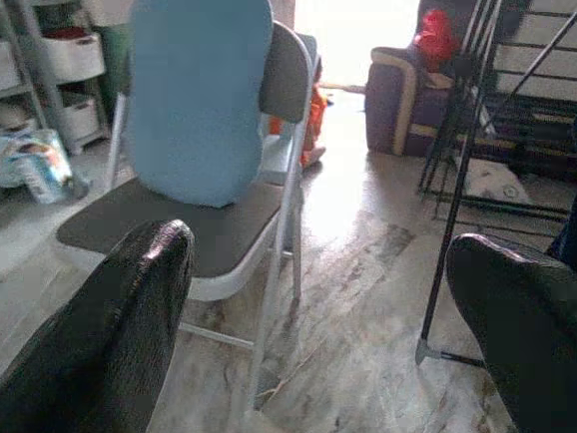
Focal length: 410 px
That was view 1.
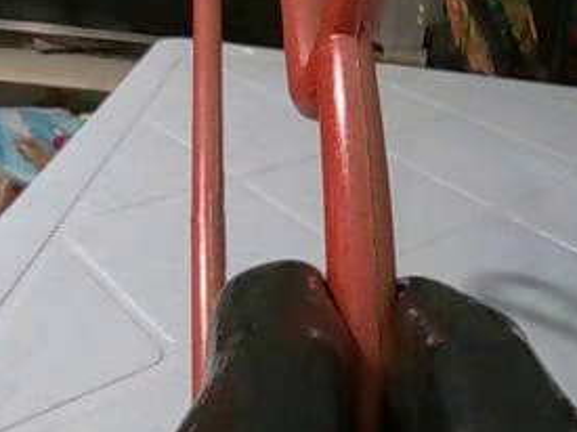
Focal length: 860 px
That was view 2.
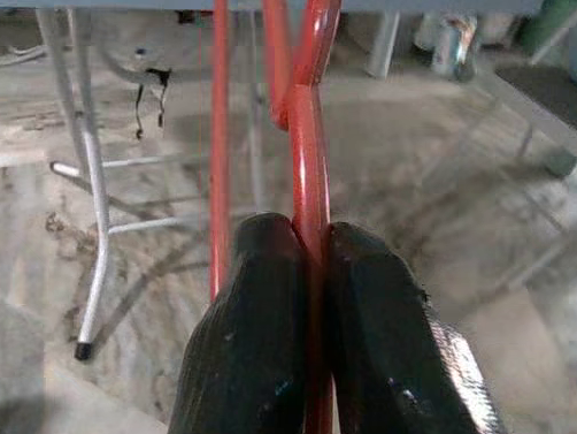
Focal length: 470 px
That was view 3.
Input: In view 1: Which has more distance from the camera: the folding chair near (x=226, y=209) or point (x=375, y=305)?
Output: Point (x=375, y=305).
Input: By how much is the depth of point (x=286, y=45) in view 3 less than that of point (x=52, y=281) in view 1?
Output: 41 in.
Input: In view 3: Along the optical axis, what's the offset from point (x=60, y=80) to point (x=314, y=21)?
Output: -26 in.
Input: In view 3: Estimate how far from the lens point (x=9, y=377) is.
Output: 33 in.
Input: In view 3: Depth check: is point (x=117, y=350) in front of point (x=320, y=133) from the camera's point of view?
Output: Nope.
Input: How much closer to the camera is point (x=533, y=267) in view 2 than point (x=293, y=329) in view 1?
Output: 25 in.
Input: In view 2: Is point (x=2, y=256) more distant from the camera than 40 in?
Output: Nope.
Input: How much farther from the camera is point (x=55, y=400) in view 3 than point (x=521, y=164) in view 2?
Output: 11 in.
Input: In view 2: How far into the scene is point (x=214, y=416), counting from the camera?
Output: 3 in.
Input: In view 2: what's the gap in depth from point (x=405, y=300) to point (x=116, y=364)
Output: 9 in.
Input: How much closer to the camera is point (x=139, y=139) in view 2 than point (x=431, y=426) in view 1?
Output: 13 in.
